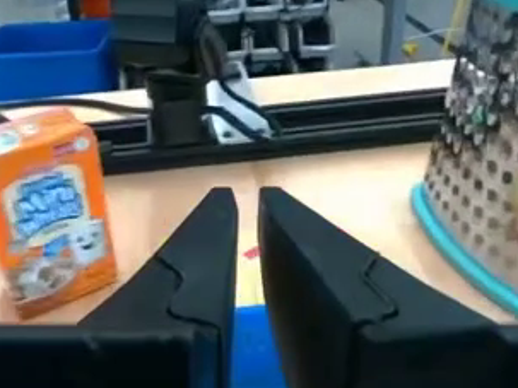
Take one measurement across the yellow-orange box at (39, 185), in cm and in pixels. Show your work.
Actual size ≈ 12.6 cm
Endpoints: (17, 119), (76, 295)
Size in the image = √((76 - 17)² + (295 - 119)²) = 186 px
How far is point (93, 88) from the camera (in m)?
2.075
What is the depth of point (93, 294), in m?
0.379
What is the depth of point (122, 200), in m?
0.475
